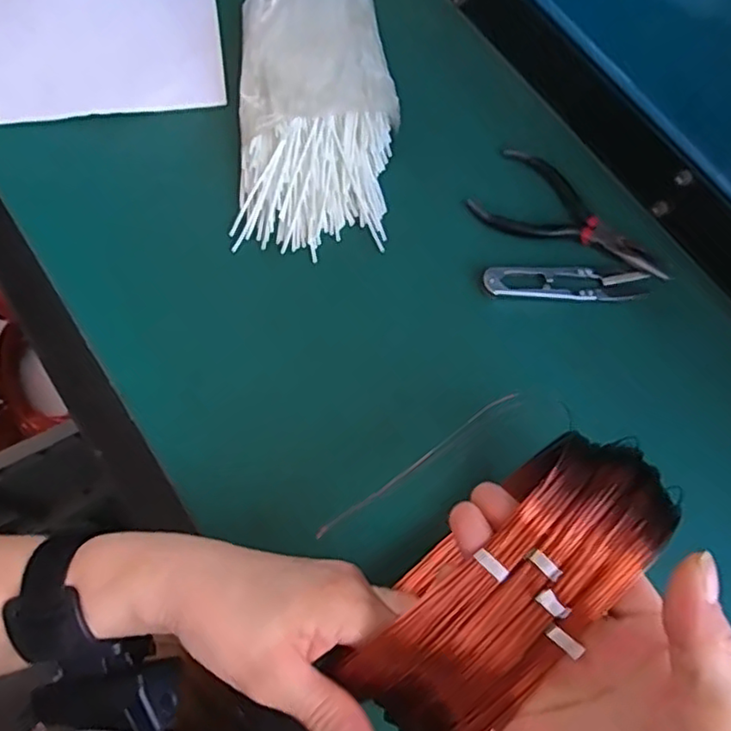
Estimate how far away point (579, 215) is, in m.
0.396
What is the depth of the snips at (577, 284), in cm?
38.6
